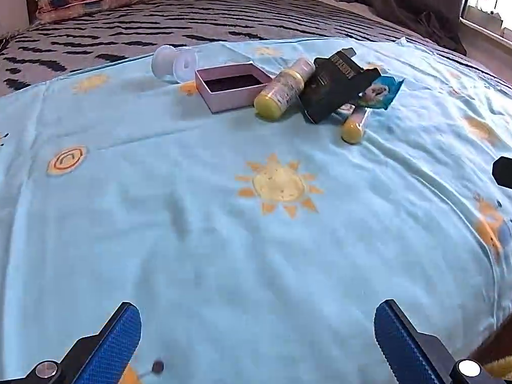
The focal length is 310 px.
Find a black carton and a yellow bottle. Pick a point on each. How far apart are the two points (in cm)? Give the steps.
Black carton: at (335, 88), depth ≈ 27.5 cm
Yellow bottle: at (283, 91), depth ≈ 28.9 cm
Gap in the image plane ≈ 4.9 cm
Depth gap = 28.9 - 27.5 = 1.4 cm
Total distance = √(gap in the image plane² + depth gap²) = √(4.9² + 1.4²) = 5.1 cm
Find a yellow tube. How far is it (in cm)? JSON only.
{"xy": [354, 126], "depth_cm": 27.3}
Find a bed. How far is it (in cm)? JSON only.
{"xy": [208, 20], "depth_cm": 68.5}
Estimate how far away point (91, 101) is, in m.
0.33
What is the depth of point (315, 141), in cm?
27.3
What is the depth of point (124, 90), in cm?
35.0
